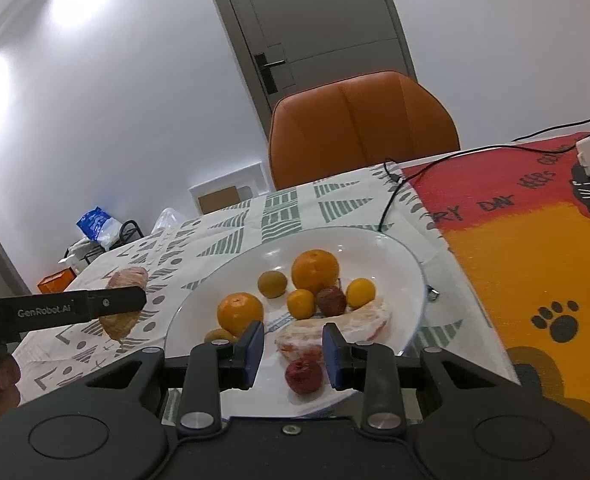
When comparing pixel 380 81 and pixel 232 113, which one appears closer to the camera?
pixel 380 81

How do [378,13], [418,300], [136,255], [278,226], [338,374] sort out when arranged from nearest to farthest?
[338,374]
[418,300]
[278,226]
[136,255]
[378,13]

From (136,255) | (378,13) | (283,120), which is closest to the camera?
(136,255)

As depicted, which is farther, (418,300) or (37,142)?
(37,142)

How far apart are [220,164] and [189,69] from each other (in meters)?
0.588

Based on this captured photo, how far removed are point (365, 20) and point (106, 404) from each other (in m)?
1.840

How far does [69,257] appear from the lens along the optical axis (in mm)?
1855

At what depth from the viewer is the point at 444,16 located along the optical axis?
3.035 feet

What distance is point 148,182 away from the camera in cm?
182.5

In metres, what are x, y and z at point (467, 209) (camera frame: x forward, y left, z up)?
(0.342, -0.207, 0.038)

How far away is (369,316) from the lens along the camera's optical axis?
0.214 metres

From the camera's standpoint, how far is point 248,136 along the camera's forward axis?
1704 millimetres

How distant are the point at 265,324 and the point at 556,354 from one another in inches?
9.38

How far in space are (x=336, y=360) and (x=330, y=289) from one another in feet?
0.509

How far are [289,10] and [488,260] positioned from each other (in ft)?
5.484

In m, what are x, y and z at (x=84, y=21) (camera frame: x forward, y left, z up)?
(1.298, 1.295, 1.375)

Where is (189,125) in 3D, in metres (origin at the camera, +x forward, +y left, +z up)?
(1.670, 0.595, 0.655)

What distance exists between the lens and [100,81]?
1.505 m

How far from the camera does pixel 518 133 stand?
2.641 feet

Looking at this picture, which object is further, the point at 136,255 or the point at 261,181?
the point at 261,181

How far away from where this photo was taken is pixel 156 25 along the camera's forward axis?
1.376m

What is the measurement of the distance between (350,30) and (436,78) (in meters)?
0.527

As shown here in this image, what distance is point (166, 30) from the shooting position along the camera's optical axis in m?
1.396
